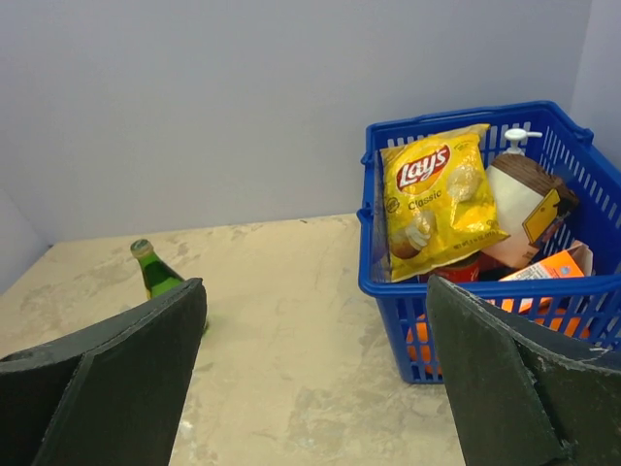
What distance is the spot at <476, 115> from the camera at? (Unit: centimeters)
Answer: Somewhere near 59.9 centimeters.
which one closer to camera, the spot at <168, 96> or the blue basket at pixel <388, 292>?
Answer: The blue basket at pixel <388, 292> is closer.
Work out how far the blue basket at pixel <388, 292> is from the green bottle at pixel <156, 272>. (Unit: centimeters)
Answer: I get 35.2 centimeters.
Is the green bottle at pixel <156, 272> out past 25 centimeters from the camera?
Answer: yes
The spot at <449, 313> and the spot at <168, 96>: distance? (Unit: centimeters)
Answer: Around 72.0 centimeters, point to point.
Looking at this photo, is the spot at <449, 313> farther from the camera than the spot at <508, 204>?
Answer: no
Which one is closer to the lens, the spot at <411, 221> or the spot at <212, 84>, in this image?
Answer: The spot at <411, 221> is closer.
